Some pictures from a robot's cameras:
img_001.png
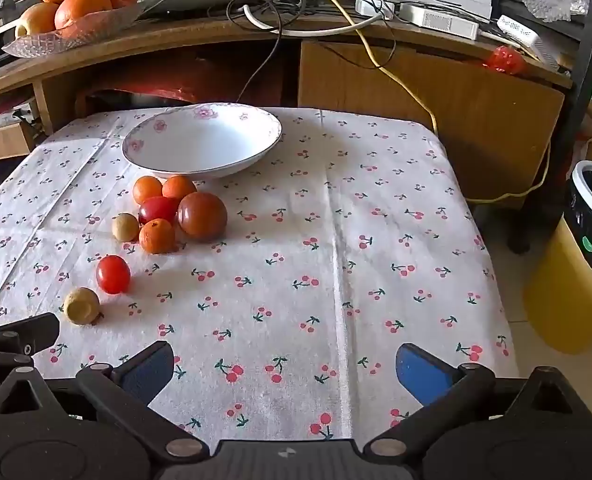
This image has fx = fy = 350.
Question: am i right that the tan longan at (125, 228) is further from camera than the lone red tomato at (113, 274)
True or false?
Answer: True

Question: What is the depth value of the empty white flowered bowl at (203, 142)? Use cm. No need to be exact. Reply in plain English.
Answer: Around 41 cm.

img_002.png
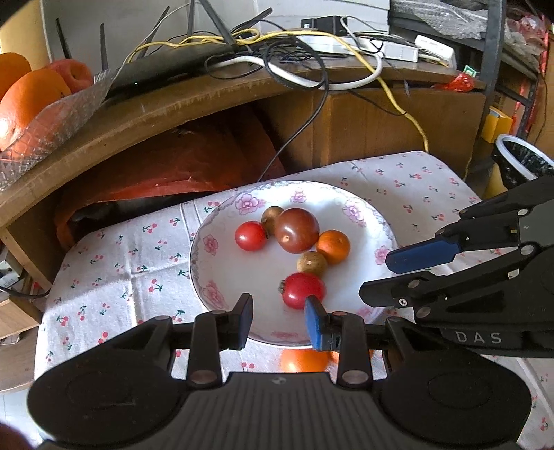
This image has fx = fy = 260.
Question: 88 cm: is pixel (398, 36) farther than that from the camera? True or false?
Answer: False

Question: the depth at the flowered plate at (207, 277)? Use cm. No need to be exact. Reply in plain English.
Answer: The flowered plate at (207, 277) sits about 21 cm away.

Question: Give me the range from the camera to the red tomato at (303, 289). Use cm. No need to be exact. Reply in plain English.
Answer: Estimated at 19 cm.

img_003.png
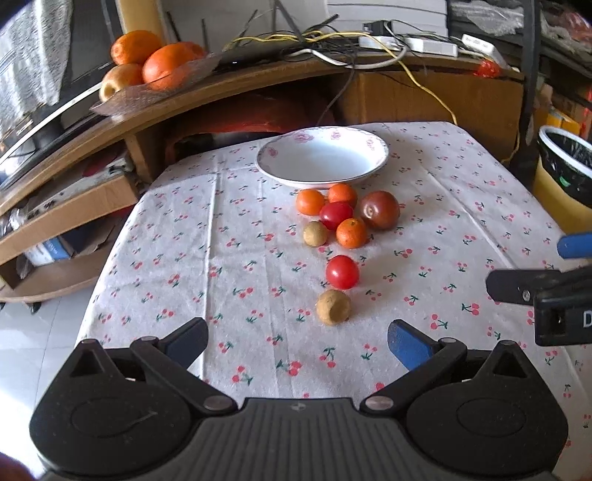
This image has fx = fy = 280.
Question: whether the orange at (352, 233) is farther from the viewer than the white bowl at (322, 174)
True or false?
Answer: False

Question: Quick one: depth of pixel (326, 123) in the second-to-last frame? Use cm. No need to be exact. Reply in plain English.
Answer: It's roughly 30 cm from the lens.

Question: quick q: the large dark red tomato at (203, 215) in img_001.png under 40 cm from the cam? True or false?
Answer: True

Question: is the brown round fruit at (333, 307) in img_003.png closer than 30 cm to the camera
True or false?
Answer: True

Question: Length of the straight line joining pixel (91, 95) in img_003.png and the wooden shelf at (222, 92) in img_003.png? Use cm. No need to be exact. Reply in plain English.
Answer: 40 cm or so.

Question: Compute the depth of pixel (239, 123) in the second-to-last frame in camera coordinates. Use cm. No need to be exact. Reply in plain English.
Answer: The camera is 43 cm from pixel (239, 123) in the second-to-last frame.

